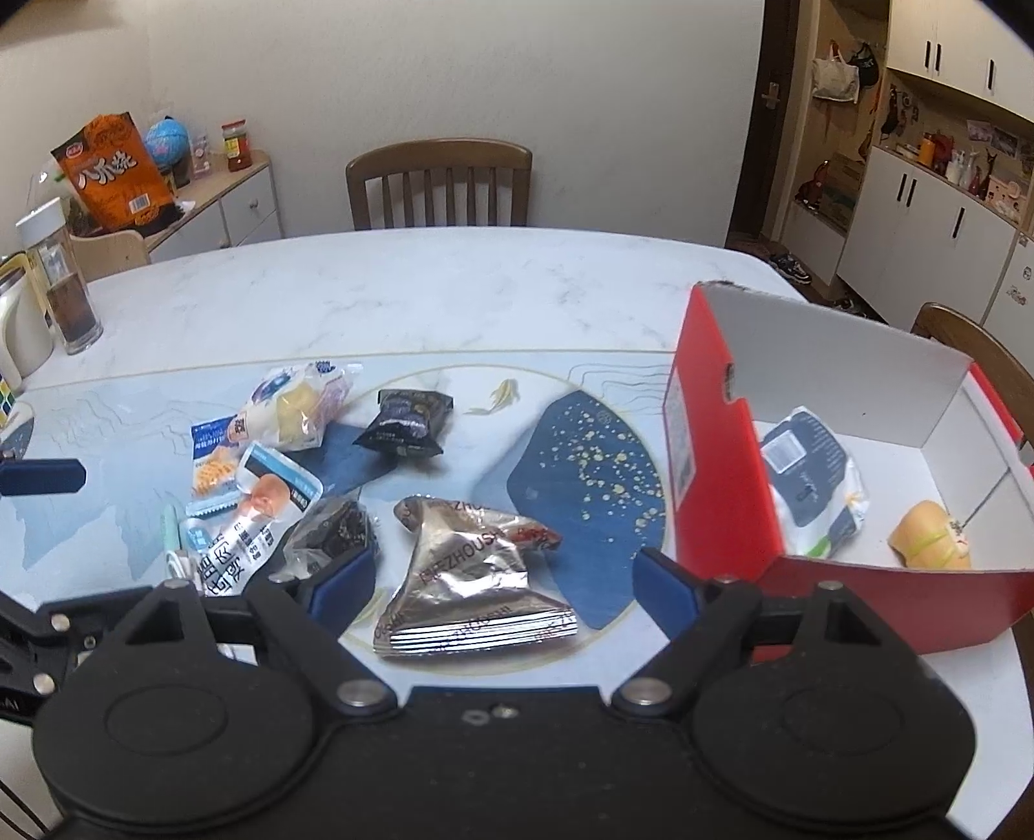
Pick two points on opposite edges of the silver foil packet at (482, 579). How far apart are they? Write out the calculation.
True span ≈ 7.0 cm
Edges: (472, 654), (492, 510)
Apparent span = √((492 - 472)² + (654 - 510)²) = 145 px
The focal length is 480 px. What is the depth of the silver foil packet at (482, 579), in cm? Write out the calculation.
Distance = focal length × true span / apparent span = 480 × 7.0 / 145 = 23.2 cm
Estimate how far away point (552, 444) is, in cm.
33.3
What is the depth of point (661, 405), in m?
0.366
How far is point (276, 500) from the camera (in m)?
0.263
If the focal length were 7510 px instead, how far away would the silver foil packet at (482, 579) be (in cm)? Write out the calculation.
Distance = focal length × true span / apparent span = 7510 × 7.0 / 145 = 362.6 cm
